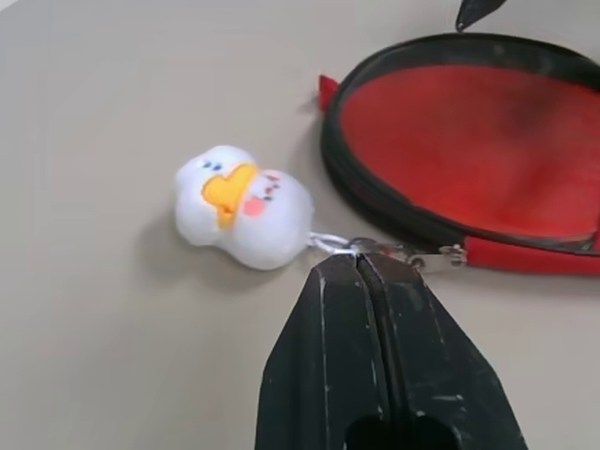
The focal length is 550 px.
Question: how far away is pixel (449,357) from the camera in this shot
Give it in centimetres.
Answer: Roughly 6.7 centimetres.

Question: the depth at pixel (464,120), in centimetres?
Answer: Roughly 29.5 centimetres.

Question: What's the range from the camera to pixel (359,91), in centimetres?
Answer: Roughly 31.6 centimetres.

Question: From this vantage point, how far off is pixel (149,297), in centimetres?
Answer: Roughly 25.1 centimetres.

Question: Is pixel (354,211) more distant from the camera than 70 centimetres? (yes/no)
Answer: No.

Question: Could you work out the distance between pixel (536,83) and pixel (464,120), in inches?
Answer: Roughly 2.4 inches.

